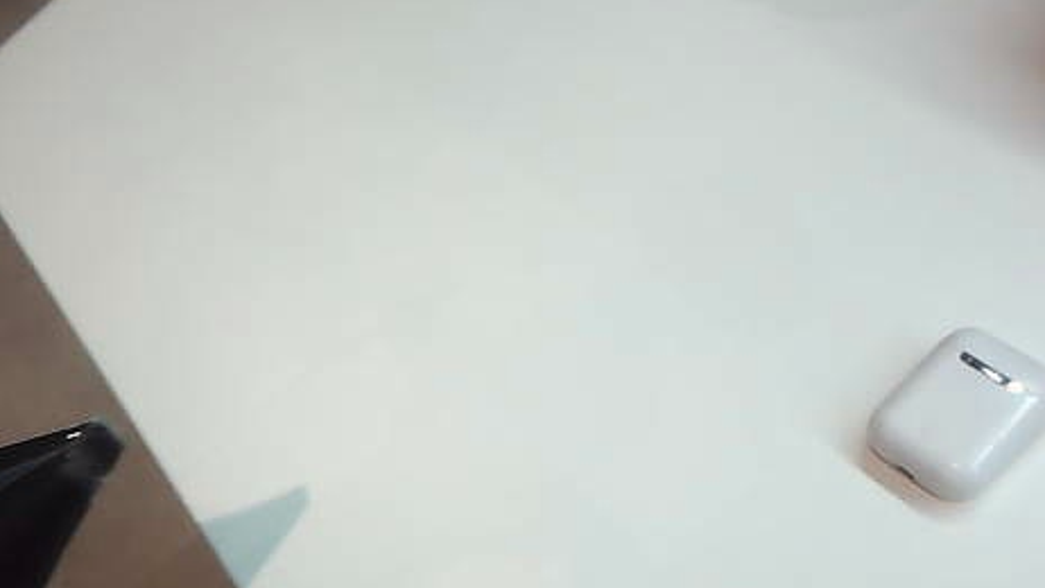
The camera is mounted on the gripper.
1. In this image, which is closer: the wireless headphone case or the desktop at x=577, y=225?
The wireless headphone case is closer to the camera.
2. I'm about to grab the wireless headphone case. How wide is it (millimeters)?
Somewhere near 56 mm.
